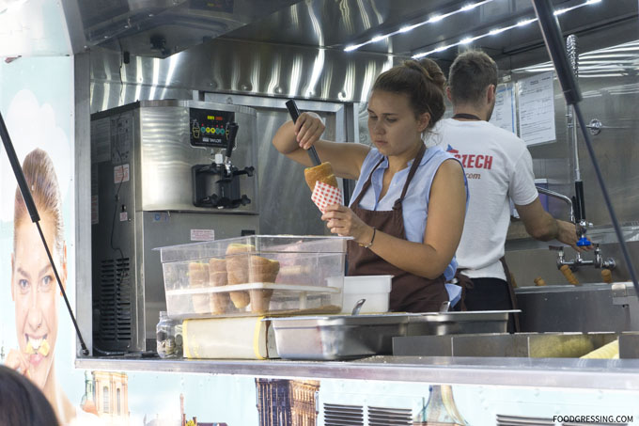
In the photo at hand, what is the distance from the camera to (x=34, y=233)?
3984mm

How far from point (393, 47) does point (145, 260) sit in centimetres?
240

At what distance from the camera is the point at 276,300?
2250 millimetres

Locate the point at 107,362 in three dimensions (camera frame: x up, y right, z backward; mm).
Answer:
(-534, -758, -3131)

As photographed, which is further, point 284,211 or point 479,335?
point 284,211

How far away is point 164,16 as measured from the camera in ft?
12.0

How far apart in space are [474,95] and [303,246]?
1.28 metres

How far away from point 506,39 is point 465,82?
218cm

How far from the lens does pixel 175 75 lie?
4898 millimetres

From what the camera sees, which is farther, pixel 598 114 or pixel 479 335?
pixel 598 114

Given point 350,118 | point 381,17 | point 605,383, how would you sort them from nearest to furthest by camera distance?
1. point 605,383
2. point 381,17
3. point 350,118

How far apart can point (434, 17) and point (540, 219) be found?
1.77m

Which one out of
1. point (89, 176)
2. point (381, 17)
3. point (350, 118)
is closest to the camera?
point (89, 176)

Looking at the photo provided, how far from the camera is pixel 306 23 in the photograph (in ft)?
15.9

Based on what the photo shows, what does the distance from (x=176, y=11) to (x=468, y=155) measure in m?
1.35

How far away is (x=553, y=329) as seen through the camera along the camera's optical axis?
3.88m

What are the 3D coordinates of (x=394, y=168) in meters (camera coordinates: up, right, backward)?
(0.13, 0.23, -2.66)

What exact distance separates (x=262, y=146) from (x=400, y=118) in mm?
2758

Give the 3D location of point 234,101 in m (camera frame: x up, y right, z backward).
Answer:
(0.65, -0.50, -5.12)

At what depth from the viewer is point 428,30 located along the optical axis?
504 cm

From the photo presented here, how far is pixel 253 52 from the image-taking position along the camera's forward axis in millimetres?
5164

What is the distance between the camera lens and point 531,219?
133 inches

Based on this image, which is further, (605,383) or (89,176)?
(89,176)
